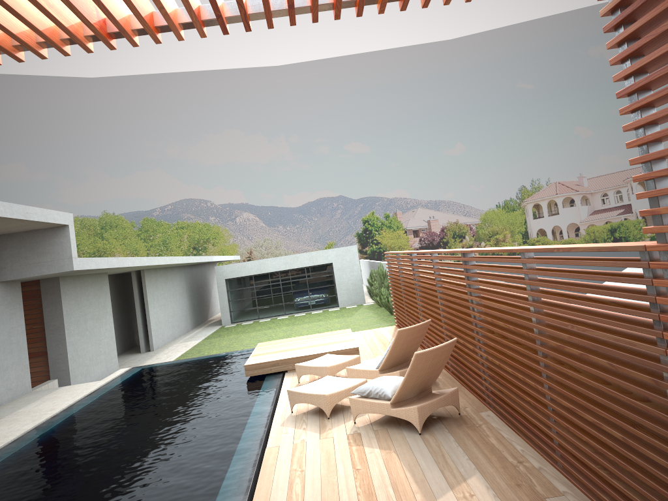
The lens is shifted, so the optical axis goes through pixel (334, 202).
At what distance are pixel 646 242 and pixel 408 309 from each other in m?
8.35

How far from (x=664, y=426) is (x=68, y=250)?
1108cm

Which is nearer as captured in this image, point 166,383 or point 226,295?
point 166,383

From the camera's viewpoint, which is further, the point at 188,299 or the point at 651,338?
the point at 188,299

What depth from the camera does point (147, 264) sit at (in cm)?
1658

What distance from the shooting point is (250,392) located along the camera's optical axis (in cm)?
889

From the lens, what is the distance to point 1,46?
2.61m

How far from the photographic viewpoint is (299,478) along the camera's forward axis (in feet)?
16.8

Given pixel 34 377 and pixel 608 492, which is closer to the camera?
pixel 608 492

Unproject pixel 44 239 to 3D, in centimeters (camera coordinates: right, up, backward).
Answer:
(-581, -75, -1154)

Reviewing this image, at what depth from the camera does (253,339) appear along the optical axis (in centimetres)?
2000

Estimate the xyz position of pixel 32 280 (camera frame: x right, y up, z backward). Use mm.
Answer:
(-7495, -1955, -14320)

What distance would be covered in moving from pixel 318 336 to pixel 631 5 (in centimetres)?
1025

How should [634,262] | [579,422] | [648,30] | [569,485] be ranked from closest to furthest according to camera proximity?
[648,30]
[634,262]
[579,422]
[569,485]

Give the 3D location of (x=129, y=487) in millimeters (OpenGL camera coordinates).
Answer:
(-1970, -2751, -5554)

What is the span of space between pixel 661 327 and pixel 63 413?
370 inches

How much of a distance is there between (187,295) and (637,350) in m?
26.0

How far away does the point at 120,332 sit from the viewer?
21.9m

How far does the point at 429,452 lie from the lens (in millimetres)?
5261

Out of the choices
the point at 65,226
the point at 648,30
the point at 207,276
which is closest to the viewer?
the point at 648,30

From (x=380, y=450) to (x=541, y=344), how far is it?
1970 millimetres

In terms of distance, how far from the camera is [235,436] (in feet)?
22.0

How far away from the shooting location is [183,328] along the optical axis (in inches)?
1012
